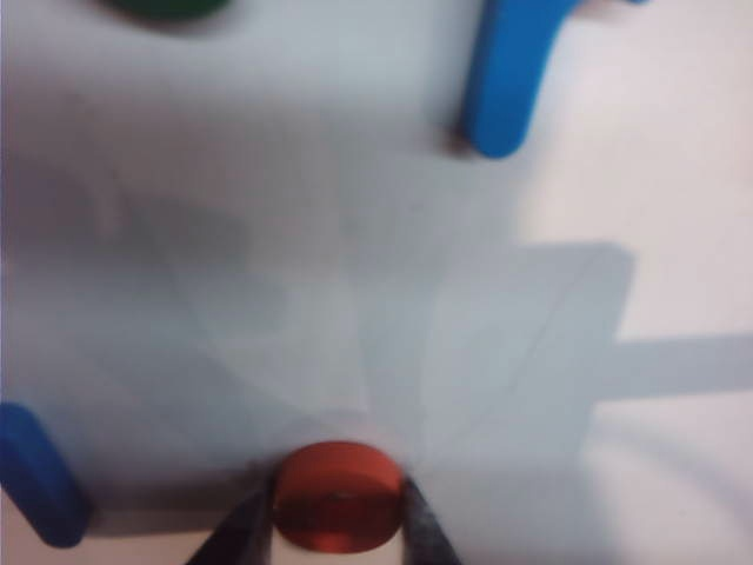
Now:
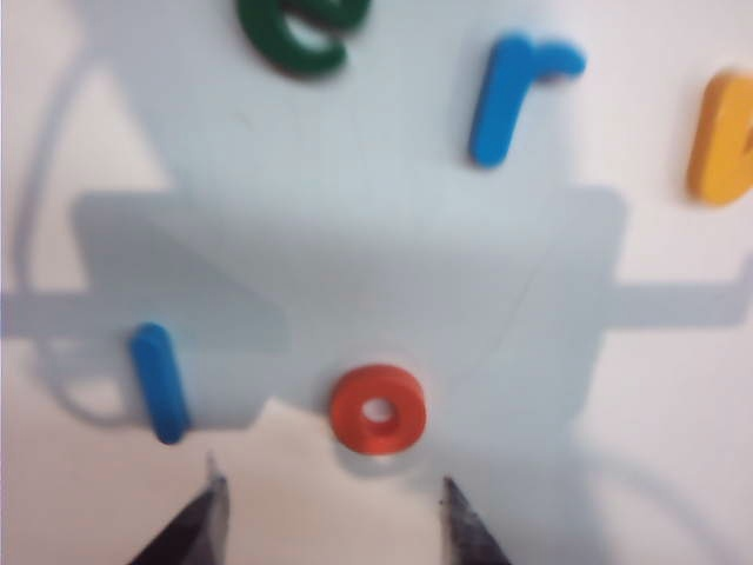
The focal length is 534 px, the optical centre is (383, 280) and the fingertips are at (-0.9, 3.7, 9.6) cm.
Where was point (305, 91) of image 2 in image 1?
[179, 44]
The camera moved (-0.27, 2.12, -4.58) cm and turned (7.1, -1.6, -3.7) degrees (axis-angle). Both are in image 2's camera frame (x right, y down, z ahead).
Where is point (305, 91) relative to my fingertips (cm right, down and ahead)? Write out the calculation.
In image 1: (179, 44)
Lens distortion: small
With the camera's turn undone = (179, 44) rotated by (-7.1, 1.6, 3.7) degrees = (217, 110)
Shift in x = 217 - 305 = -88 px
Pixels from centre = 217 - 383 = -166 px
Depth = (focal length × move right - pixels from centre × move ahead) / shift = (534 × (-0.27) - (-166) × (-4.58)) / (-88) = (-144.18 - 760.28) / (-88) = -904.46 / (-88) = 10.3 cm
Right of the camera = (x - centre x) × depth / focal length = (305 - 383) × 10.3 / 534 = -1.5 cm
Down from the camera = (y - centre y) × depth / focal length = (91 - 280) × 10.3 / 534 = -3.6 cm
From the fingertips = (right, down, depth) - fingertips = (-1.5, -3.6, 10.3) - (-0.9, 3.7, 9.6) = (-0.6, -7.3, 0.7) cm
Between the fingers? no
